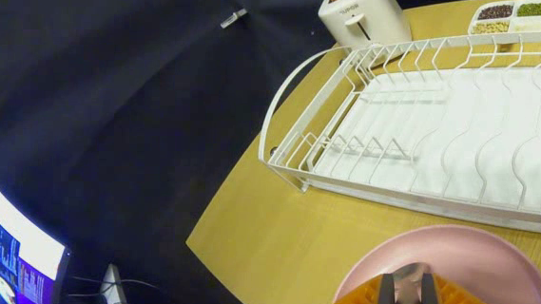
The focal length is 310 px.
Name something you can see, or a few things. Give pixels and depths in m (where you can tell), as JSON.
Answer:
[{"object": "empty dish rack", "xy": [465, 129], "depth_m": 0.290}, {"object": "pink plate", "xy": [493, 267], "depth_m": 0.173}, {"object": "divided tray", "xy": [513, 17], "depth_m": 0.355}, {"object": "toaster", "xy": [363, 12], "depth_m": 0.442}, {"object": "spoon", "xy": [409, 303]}]

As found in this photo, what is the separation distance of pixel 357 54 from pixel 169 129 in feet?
2.168

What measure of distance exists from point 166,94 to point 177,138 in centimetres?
15.1

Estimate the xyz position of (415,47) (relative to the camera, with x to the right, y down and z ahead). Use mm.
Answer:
(184, -166, 367)

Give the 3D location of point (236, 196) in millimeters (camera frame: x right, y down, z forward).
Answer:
(-68, 92, 588)

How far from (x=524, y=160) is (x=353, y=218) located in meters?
0.202

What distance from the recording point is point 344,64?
0.452m

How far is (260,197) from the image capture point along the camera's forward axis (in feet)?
1.710

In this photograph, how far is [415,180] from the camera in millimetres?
301

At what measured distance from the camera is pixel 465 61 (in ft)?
1.233

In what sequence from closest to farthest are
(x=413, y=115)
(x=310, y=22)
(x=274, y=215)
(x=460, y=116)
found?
(x=460, y=116)
(x=413, y=115)
(x=274, y=215)
(x=310, y=22)

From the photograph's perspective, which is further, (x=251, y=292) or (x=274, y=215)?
(x=274, y=215)

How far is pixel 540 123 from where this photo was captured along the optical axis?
220 millimetres

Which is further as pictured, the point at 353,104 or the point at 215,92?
the point at 215,92

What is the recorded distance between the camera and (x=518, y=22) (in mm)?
343

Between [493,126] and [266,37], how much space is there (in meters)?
0.886

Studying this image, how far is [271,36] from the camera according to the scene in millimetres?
1002

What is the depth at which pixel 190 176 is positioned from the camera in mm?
974
